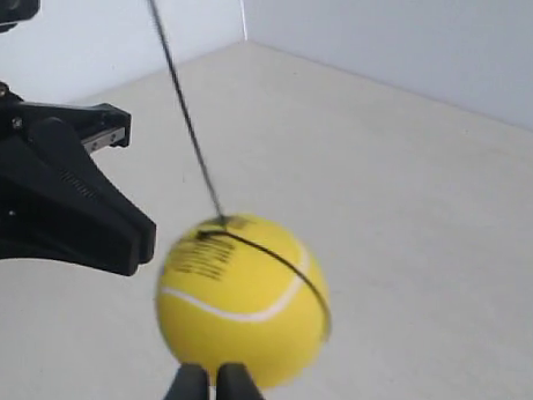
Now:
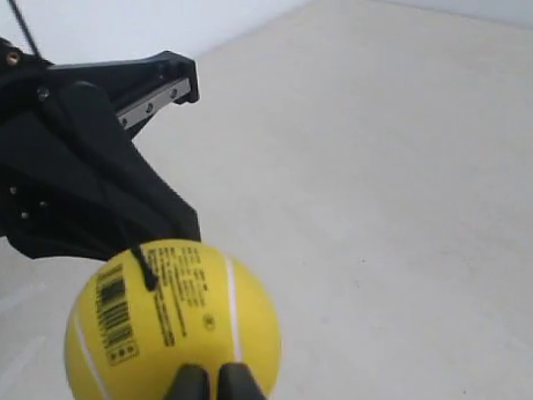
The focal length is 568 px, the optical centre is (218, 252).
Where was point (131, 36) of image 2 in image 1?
[54, 64]
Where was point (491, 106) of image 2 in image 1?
[383, 164]
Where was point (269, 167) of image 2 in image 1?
[186, 204]
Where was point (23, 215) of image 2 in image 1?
moved
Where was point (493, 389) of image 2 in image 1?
out of view
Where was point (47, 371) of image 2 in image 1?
out of view
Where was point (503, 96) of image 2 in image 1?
[393, 156]
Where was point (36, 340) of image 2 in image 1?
out of view
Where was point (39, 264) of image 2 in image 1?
out of view
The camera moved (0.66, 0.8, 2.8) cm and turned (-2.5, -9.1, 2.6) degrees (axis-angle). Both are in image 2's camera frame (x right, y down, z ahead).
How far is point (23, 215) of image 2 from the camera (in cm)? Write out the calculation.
Same point in image 1: it moved, so can't triangulate
Depth by eye: about 20.4 cm
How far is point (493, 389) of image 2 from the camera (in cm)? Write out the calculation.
Same point in image 1: out of view, so can't triangulate
Depth by eye: about 32.0 cm
